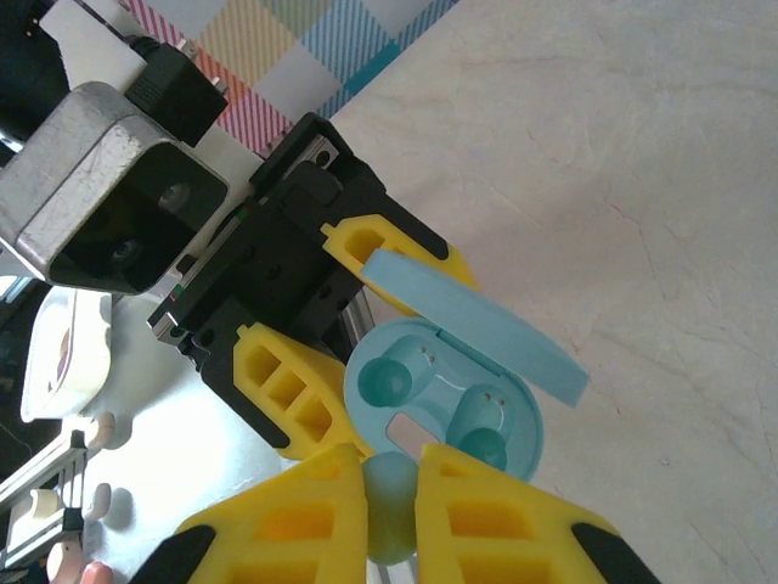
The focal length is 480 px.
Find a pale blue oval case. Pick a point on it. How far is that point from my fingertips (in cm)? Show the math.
Where the fingertips would meet: pixel (391, 474), depth ~ 9.3 cm
Pale blue oval case: pixel (433, 377), depth ~ 13.1 cm
Forward = object depth - fingertip depth = 13.1 - 9.3 = 3.8 cm
Right of the fingertips ~ 1.2 cm
Down from the fingertips ~ -1.2 cm
Distance = sqrt(forward**2 + right**2 + down**2) = sqrt(3.8**2 + 1.2**2 + (-1.2)**2) = 4.2 cm
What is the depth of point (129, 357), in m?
0.734
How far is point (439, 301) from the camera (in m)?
0.100
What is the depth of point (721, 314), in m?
0.299
